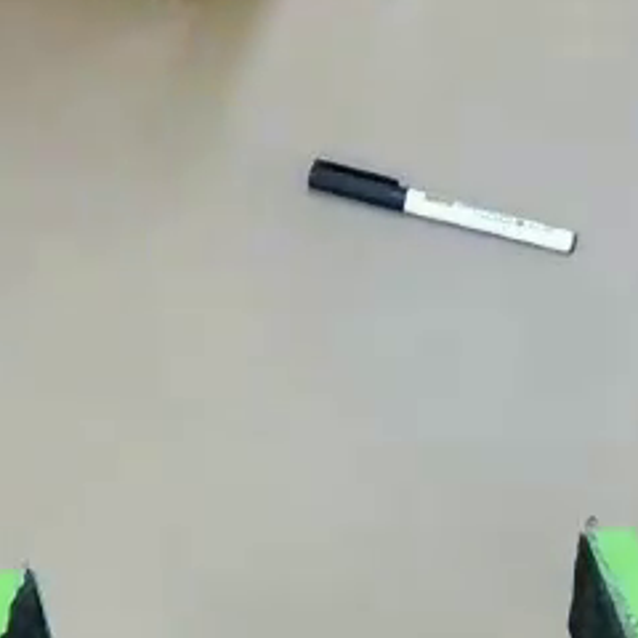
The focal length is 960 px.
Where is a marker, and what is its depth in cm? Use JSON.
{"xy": [439, 208], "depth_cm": 47.0}
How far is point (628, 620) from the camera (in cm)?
11.2
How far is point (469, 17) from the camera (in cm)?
49.6
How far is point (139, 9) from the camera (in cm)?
52.4
